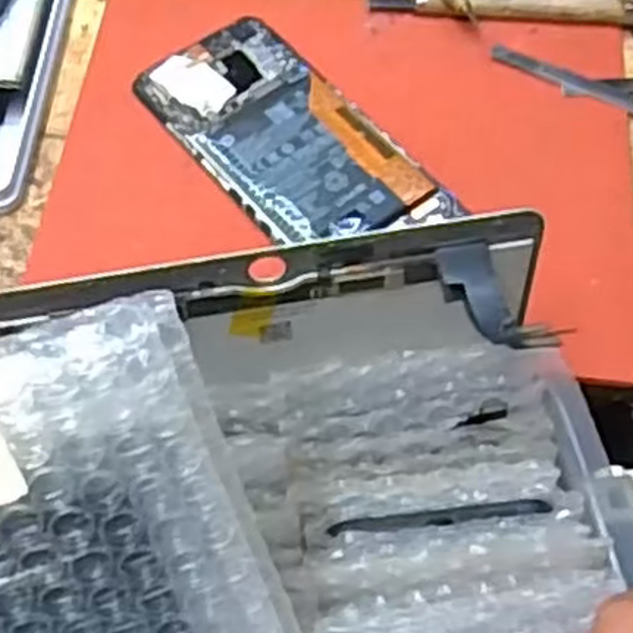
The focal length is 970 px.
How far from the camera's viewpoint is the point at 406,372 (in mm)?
327

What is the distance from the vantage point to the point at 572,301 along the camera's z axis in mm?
391

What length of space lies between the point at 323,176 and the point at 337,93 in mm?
47

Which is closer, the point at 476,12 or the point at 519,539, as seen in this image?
the point at 519,539

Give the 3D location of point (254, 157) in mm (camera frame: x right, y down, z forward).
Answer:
(-27, -69, 417)

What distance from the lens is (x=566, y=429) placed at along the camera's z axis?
343 mm

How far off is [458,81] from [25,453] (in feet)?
0.993

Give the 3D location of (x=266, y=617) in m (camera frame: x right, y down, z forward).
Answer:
(-0.013, 0.079, 0.257)

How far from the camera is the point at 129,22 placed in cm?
46.1

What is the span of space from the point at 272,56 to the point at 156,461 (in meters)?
0.269

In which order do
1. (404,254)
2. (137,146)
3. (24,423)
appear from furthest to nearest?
(137,146) → (404,254) → (24,423)

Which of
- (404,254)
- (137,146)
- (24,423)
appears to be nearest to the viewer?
(24,423)

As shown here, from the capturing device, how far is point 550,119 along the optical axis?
1.438 ft

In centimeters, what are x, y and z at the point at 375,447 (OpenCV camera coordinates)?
(1.9, 4.3, 32.5)

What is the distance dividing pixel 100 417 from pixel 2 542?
3.8 centimetres

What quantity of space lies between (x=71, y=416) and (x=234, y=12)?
299 mm

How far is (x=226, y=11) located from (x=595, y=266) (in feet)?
0.700

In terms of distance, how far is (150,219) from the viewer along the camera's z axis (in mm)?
411

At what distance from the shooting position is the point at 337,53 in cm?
45.6

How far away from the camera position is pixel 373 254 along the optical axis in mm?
284

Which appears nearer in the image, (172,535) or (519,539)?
(172,535)

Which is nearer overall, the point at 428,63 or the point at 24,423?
the point at 24,423

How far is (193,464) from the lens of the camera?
23.1 centimetres
